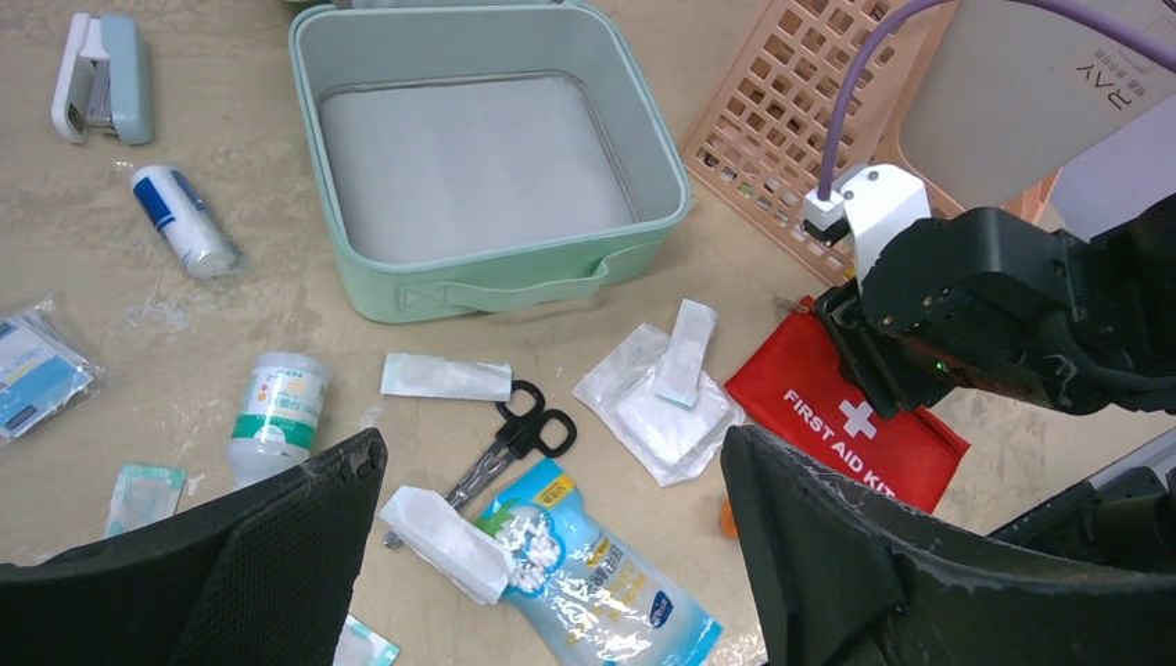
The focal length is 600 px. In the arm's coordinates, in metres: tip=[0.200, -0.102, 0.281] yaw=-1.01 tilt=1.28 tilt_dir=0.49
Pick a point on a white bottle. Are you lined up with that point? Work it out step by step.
White bottle: at (275, 426)
Where the gripper would land if lowered straight down: (483, 545)
Gap right in the image ≈ -0.126 m
Gap up in the image ≈ 0.058 m
Image right, in the arm's axes = (cos(yaw), sin(yaw)) = (cos(-1.01), sin(-1.01)) = (0.532, -0.847)
Image up, in the arm's axes = (-sin(yaw), cos(yaw)) = (0.847, 0.532)
Move = gap right · image right + gap up · image up = -0.126 · (0.532, -0.847) + 0.058 · (0.847, 0.532) = (-0.018, 0.138) m
Target = tip + move = (0.200, -0.102) + (-0.018, 0.138) = (0.182, 0.036) m
Length of the move = √((-0.018)² + 0.138²) = 0.139 m
Lined up (within 0.02 m)? 0.139 ≥ 0.02, so no
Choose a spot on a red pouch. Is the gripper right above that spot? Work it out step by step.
Red pouch: at (900, 454)
Where the gripper would land if lowered straight down: (483, 545)
Gap right in the image ≈ 0.331 m
Gap up in the image ≈ 0.081 m
Image right, in the arm's axes = (cos(yaw), sin(yaw)) = (cos(-1.01), sin(-1.01)) = (0.532, -0.847)
Image up, in the arm's axes = (-sin(yaw), cos(yaw)) = (0.847, 0.532)
Move = gap right · image right + gap up · image up = 0.331 · (0.532, -0.847) + 0.081 · (0.847, 0.532) = (0.245, -0.237) m
Target = tip + move = (0.200, -0.102) + (0.245, -0.237) = (0.445, -0.339) m
Length of the move = √(0.245² + (-0.237)²) = 0.341 m
Lined up (within 0.02 m)? 0.341 ≥ 0.02, so no
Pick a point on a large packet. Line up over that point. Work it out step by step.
Large packet: at (610, 613)
Where the gripper would land if lowered straight down: (483, 545)
Gap right in the image ≈ 0.085 m
Gap up in the image ≈ -0.038 m
Image right, in the arm's axes = (cos(yaw), sin(yaw)) = (cos(-1.01), sin(-1.01)) = (0.532, -0.847)
Image up, in the arm's axes = (-sin(yaw), cos(yaw)) = (0.847, 0.532)
Move = gap right · image right + gap up · image up = 0.085 · (0.532, -0.847) + (-0.038) · (0.847, 0.532) = (0.013, -0.092) m
Target = tip + move = (0.200, -0.102) + (0.013, -0.092) = (0.213, -0.194) m
Length of the move = √(0.013² + (-0.092)²) = 0.093 m
Lined up before the move (within 0.02 m)? 0.093 ≥ 0.02, so no
